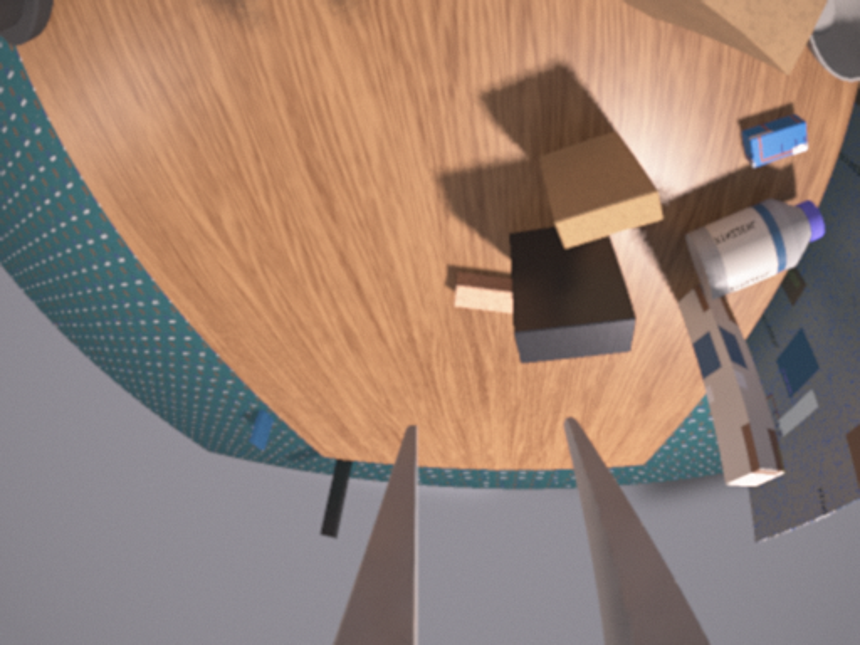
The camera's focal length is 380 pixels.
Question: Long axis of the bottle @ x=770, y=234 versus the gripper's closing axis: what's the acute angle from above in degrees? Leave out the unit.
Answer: 38

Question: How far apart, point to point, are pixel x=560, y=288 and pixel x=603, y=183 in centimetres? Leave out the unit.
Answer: 7.2

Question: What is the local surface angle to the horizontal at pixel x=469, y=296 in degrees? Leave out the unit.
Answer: 1

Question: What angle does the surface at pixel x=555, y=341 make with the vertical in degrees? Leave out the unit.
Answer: 90

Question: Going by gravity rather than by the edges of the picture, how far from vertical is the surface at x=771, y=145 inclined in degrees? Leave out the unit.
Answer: 90

